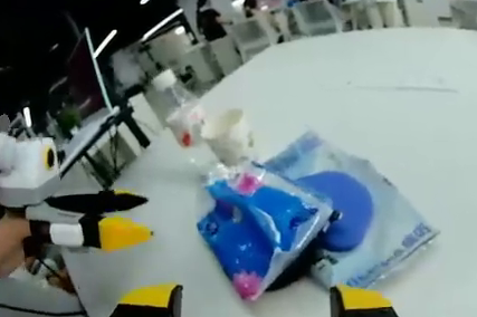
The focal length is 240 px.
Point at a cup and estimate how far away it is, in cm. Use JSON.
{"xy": [228, 135], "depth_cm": 29.2}
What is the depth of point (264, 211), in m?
0.203
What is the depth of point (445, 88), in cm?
30.1
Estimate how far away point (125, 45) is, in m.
3.883
